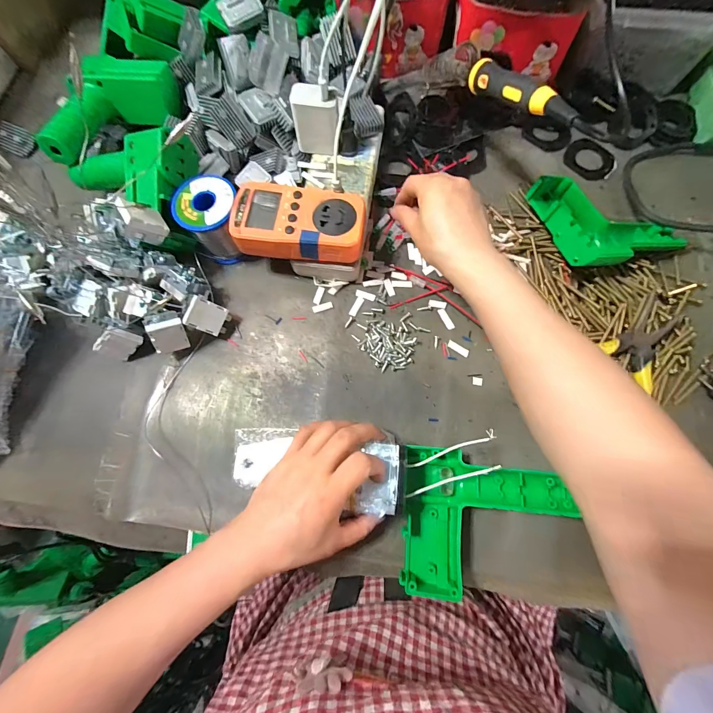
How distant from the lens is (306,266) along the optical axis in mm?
337

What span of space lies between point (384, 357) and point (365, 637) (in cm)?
23.1

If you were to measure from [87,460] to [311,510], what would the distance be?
0.241m

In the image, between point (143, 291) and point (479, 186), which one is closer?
point (143, 291)

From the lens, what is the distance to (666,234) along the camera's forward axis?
1.155 feet

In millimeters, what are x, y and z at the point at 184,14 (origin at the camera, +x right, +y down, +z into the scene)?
(-201, -399, 374)

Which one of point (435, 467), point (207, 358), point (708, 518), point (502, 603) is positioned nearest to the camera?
point (708, 518)

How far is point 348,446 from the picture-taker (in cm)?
26.3

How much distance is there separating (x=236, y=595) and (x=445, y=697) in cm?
14.7

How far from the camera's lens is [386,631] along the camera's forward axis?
24.7 cm

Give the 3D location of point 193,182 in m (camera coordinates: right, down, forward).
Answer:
(-0.168, -0.179, 0.330)

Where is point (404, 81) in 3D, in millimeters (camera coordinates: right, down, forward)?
(62, -359, 418)

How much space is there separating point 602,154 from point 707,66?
0.165 m

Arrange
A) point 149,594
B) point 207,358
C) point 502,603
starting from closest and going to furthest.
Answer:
point 149,594 < point 207,358 < point 502,603

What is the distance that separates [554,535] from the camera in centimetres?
27.4

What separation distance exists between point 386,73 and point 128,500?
59.5 cm

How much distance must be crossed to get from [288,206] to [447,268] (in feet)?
0.542

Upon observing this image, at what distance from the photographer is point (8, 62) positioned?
0.446 metres

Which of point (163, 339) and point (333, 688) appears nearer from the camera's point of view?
point (333, 688)

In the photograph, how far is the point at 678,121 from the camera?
397 millimetres

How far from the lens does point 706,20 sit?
344mm

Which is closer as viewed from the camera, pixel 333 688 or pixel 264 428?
pixel 333 688

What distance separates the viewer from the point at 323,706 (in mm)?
173
